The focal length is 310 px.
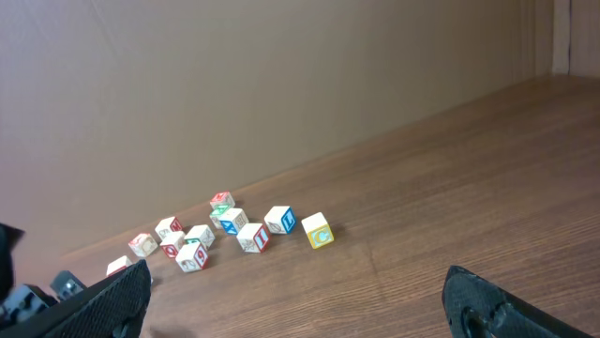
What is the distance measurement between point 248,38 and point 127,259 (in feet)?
1.402

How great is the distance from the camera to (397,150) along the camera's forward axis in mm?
543

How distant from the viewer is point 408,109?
0.613 metres

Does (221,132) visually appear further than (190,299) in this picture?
Yes

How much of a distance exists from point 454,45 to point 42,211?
2.947ft

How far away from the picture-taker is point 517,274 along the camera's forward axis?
265 millimetres

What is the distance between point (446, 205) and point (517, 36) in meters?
0.425

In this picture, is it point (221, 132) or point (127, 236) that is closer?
point (221, 132)

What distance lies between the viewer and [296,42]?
547 millimetres

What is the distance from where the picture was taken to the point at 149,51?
532mm

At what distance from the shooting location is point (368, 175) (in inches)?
19.84

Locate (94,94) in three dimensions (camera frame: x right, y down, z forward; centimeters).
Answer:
(-37.2, -13.6, 55.3)

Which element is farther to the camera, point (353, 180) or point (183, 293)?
point (353, 180)

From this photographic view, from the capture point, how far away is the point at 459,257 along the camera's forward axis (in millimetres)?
302

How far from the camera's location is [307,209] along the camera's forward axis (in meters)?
0.478

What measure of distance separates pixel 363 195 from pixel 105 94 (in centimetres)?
49.5

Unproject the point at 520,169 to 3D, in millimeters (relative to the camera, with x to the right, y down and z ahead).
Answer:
(283, 1, 381)

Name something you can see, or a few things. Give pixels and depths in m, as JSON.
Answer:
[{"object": "yellow-lettered cube", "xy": [315, 230], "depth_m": 0.381}]
